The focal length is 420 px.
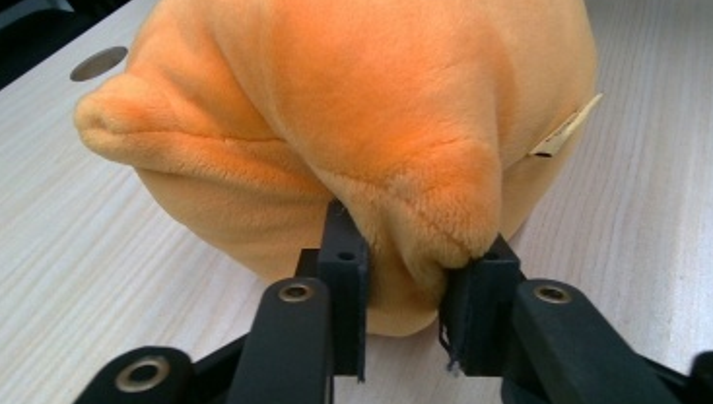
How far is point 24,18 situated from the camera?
128.1 centimetres

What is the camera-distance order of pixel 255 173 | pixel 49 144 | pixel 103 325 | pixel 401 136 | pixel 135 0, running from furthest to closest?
pixel 135 0
pixel 49 144
pixel 103 325
pixel 255 173
pixel 401 136

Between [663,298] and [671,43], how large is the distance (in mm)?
137

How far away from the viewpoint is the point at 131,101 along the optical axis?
0.088 m

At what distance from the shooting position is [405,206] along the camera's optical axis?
0.077 metres

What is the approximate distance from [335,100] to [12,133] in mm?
326

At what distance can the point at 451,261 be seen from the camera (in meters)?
0.079

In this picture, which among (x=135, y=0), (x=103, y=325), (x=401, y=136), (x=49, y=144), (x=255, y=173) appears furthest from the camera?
(x=135, y=0)

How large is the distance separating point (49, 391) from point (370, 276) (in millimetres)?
142

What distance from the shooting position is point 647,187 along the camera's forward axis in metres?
0.146

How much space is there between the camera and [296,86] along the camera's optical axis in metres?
0.089

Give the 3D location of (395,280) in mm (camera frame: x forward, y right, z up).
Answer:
(88, 8, -16)

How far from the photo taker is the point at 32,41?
1119 mm

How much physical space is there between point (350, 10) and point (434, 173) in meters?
0.038

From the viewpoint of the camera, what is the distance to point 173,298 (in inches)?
6.58

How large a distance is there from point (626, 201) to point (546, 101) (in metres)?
0.070

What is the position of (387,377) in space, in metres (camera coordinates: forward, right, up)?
(0.126, 0.009, -0.053)

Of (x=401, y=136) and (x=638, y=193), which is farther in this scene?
(x=638, y=193)

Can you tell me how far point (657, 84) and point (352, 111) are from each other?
0.162 m

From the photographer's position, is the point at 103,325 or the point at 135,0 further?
the point at 135,0

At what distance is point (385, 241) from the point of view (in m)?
0.084

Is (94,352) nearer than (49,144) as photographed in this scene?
Yes

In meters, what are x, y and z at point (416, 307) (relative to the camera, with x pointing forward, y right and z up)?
(0.091, 0.013, -0.023)
